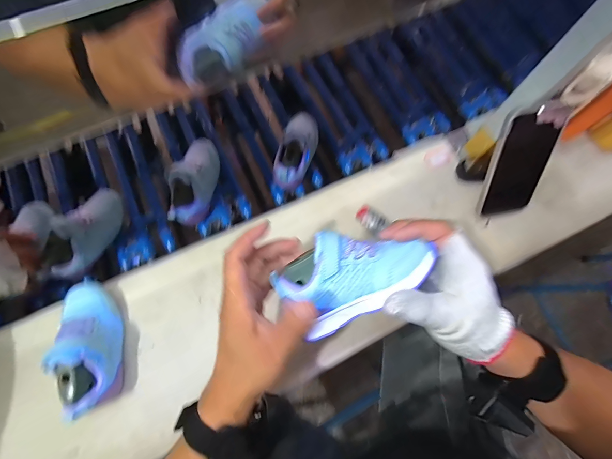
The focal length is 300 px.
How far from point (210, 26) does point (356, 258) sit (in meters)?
0.337

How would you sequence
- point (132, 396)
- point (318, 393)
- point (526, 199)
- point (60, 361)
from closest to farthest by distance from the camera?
point (60, 361) → point (132, 396) → point (526, 199) → point (318, 393)

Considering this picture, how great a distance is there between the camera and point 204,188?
1.663 feet

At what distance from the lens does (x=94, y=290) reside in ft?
1.311

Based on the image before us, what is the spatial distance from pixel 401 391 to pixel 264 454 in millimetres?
312

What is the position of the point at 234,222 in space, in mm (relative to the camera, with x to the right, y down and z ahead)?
(-125, -12, 536)

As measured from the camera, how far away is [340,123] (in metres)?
0.607

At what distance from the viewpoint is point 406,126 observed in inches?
23.52

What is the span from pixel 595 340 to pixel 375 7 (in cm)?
131.4

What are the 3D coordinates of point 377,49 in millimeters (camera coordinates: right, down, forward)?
(147, -370, 628)

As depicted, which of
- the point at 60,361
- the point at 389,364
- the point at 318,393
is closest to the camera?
the point at 60,361

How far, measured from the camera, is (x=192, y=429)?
269mm

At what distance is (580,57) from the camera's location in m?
0.315

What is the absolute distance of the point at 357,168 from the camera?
22.53 inches

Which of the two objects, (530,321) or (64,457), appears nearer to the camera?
(64,457)

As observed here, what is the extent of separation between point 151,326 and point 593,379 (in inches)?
19.95

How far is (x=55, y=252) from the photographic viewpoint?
45.2 centimetres

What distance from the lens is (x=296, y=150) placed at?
1.634 feet

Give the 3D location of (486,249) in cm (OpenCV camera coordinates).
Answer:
(27.1, 3.1, 45.8)

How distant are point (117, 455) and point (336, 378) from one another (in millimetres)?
832

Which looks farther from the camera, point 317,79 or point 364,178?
point 317,79

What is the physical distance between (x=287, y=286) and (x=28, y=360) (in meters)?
0.393

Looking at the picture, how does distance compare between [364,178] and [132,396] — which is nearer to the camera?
[132,396]
